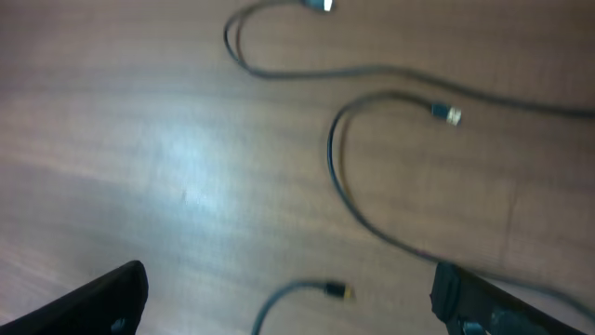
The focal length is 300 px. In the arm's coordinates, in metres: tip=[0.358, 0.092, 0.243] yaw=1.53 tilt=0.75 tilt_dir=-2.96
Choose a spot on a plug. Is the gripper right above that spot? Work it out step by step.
Plug: pixel (444, 112)
Going straight down, the gripper lands at: (341, 266)
Error right in the image ≈ 0.126 m
Error up in the image ≈ 0.172 m
Image right, in the arm's axes = (cos(yaw), sin(yaw)) = (cos(1.53), sin(1.53)) = (0.041, 0.999)
Image up, in the arm's axes = (-sin(yaw), cos(yaw)) = (-0.999, 0.041)
Move = error right × image right + error up × image up = 0.126 × (0.041, 0.999) + 0.172 × (-0.999, 0.041) = (-0.167, 0.133) m
Goal = tip + move = (0.358, 0.092) + (-0.167, 0.133) = (0.191, 0.225) m
Distance to move = √((-0.167)² + 0.133²) = 0.213 m
Lined up (within 0.02 m)? 0.213 ≥ 0.02, so no
